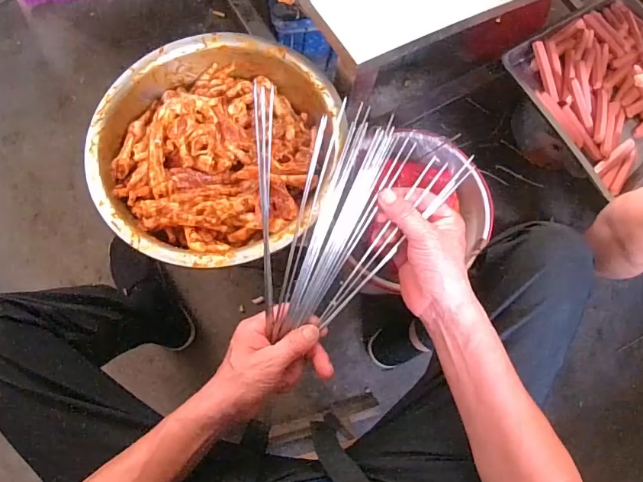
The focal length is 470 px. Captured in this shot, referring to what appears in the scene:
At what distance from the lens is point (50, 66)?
2.972 ft

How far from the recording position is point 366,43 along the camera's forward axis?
422 millimetres

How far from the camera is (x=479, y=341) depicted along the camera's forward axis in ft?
1.25

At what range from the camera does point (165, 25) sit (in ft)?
3.12

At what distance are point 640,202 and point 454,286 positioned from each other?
0.32m

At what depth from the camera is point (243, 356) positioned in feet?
1.33

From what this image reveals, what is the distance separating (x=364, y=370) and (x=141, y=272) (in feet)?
1.43

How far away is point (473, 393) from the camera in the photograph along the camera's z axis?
0.38 m

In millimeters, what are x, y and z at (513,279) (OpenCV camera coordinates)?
(183, 40, 422)

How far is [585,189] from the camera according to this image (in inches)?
36.35

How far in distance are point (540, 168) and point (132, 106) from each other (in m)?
0.81

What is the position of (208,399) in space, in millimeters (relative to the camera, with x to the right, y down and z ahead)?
(-100, 140, 388)

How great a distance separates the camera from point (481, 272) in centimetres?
46.9

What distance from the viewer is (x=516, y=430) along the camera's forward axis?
0.35m

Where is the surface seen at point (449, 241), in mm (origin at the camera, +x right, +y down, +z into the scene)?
(111, 2, 400)
